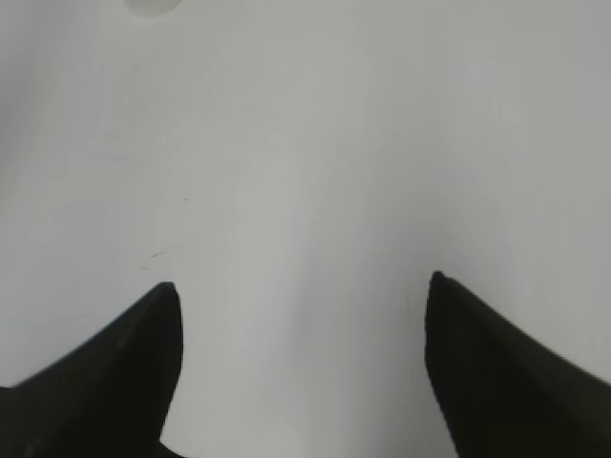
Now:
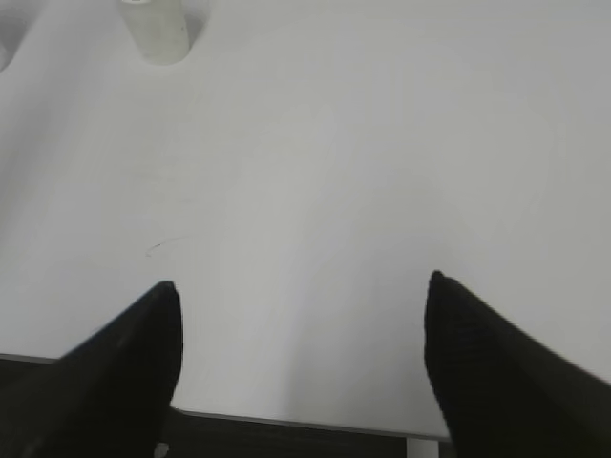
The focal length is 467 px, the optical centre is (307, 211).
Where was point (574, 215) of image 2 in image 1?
out of view
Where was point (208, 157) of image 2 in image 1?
[216, 143]
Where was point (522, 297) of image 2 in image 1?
[587, 333]
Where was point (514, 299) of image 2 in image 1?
[577, 335]
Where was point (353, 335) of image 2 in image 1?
[385, 375]
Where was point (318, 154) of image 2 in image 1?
[346, 140]
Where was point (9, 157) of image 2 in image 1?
out of view
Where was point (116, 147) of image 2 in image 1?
[110, 128]
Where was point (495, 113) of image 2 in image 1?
[564, 87]
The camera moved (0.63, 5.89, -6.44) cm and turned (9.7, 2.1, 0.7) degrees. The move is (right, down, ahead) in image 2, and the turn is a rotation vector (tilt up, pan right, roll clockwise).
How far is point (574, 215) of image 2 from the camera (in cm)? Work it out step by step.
In image 1: out of view, so can't triangulate
Depth ≈ 38.3 cm
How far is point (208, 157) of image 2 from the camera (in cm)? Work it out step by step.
In image 1: (216, 143)
Lens distortion: small
Corrected for the turn = (216, 143) rotated by (-9.7, -2.1, -0.7) degrees = (199, 224)
Shift in y = 224 - 157 = 67 px
Pixels from centre = 224 - 211 = 13 px
Depth = (focal length * move down - pixels from centre * move ahead) / shift = (467 * 5.89 - 13 * (-6.44)) / 67 = (2750.63 - (-83.72)) / 67 = 2834.35 / 67 = 42.3 cm
